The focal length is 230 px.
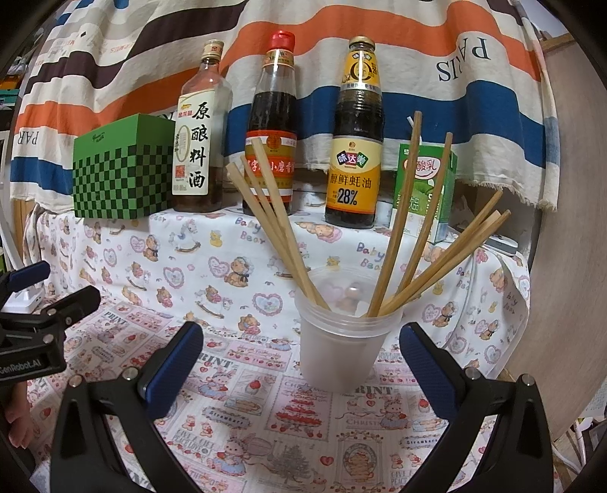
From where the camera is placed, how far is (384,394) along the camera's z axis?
0.642 ft

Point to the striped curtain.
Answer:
[493, 68]

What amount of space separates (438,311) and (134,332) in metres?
0.391

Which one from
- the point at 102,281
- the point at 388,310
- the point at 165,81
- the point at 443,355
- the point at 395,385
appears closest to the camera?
the point at 443,355

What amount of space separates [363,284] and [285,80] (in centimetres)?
25.6

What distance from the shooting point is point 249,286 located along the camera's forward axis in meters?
0.261

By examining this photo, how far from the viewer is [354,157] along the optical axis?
0.717ft

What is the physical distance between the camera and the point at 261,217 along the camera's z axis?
16.7 centimetres

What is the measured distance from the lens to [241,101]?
0.809 ft

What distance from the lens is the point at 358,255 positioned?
0.234 metres

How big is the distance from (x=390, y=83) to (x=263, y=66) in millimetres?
160

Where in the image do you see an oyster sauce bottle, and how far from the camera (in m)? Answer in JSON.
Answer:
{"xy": [356, 140], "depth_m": 0.213}

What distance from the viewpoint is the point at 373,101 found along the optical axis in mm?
201

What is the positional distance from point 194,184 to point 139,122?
0.110m

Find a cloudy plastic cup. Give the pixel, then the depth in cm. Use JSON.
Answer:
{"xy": [341, 341], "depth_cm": 16.7}

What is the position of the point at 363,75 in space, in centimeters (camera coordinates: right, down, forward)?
(6.7, -19.6, 19.0)

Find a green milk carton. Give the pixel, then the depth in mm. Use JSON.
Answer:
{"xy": [425, 190], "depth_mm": 221}

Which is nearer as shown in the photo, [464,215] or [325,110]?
[325,110]

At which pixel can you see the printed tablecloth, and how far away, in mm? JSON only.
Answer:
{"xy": [246, 417], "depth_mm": 161}

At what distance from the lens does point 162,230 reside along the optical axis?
0.817 feet

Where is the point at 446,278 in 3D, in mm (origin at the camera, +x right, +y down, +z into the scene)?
(168, 26, 232)

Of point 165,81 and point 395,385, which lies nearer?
point 395,385
